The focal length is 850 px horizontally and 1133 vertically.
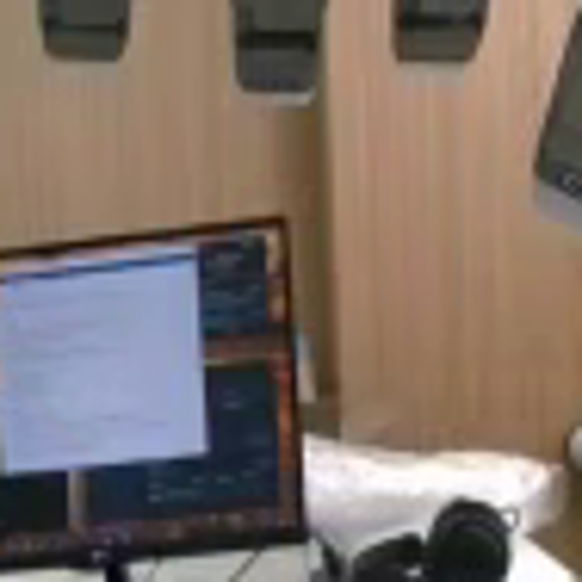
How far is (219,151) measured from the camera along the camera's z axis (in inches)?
108.73

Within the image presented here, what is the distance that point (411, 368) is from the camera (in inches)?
100.63

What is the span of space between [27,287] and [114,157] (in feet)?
5.528

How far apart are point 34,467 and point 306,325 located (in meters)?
1.760

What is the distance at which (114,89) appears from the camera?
2.715 metres

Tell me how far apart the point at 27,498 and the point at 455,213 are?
177.8cm

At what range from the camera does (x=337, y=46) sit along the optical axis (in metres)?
2.533

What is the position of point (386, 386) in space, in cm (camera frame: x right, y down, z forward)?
(28.0, 21.8, 254.0)

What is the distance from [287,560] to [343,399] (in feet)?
4.196

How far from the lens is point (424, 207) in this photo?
8.430 feet

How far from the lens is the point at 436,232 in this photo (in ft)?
8.453

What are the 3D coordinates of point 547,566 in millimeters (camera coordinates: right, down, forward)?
(348, 284, 1165)

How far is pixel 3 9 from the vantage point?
8.742ft

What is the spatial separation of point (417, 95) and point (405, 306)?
46.8 cm

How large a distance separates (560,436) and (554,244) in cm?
44.4

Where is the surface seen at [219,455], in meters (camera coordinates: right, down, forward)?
(-0.091, 0.157, 1.061)

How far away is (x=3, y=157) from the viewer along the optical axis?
2.665 metres

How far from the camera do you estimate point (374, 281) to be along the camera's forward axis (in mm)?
2540
